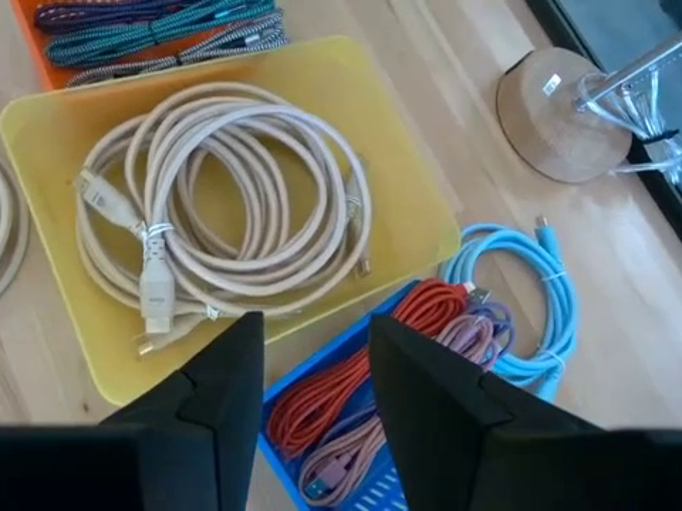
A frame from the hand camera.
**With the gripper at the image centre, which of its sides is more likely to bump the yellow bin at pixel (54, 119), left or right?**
Left

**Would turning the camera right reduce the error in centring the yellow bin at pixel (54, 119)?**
No

